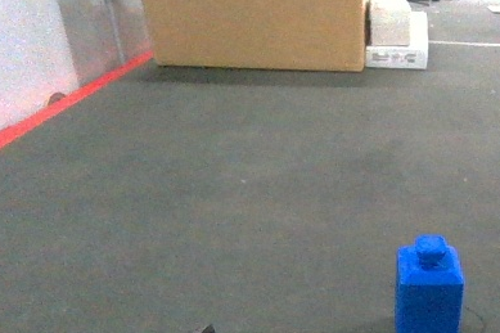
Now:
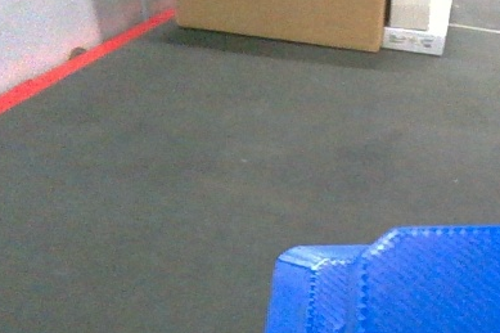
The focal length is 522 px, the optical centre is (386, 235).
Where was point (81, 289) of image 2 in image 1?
[83, 325]
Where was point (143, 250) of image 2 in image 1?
[147, 277]
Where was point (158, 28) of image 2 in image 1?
[137, 69]
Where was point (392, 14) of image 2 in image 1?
[373, 34]
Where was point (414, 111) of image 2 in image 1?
[409, 120]
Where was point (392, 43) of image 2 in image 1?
[375, 61]
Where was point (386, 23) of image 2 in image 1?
[367, 43]
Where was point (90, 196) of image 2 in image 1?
[84, 230]
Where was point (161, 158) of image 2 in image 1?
[155, 187]
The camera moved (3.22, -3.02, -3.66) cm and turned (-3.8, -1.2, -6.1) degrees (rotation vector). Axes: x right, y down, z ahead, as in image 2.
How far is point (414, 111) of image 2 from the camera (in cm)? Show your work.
In image 1: (409, 120)
Lens distortion: small
Without the rotation = (409, 120) rotated by (3.8, 1.2, 6.1) degrees = (435, 87)
Disparity in y = 87 - 111 = -24 px
Pixels from centre = 87 - 235 = -148 px
Depth = (focal length * move down - pixels from centre * move ahead) / disparity = (522 * (-3.02) - (-148) * (-3.66)) / (-24) = (-1576.44 - 541.68) / (-24) = -2118.12 / (-24) = 88.3 cm
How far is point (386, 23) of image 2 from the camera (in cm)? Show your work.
In image 1: (367, 43)
Lens distortion: small
Without the rotation = (367, 43) rotated by (3.8, 1.2, 6.1) degrees = (400, 2)
Disparity in y = 2 - 23 = -21 px
Pixels from centre = 2 - 235 = -233 px
Depth = (focal length * move down - pixels from centre * move ahead) / disparity = (522 * (-3.02) - (-233) * (-3.66)) / (-21) = (-1576.44 - 852.78) / (-21) = -2429.22 / (-21) = 115.7 cm
